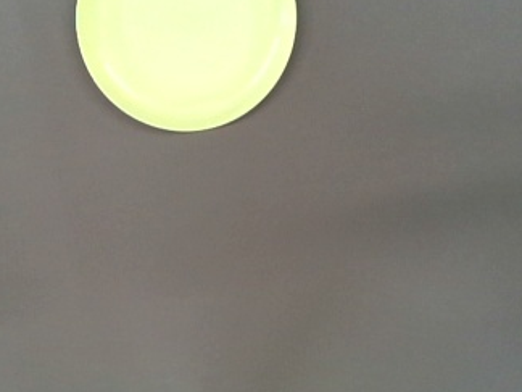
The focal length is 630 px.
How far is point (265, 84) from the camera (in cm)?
54.5
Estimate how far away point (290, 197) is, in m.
0.584
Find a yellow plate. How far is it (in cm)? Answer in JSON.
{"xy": [187, 5], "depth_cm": 53.1}
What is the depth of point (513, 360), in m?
0.628
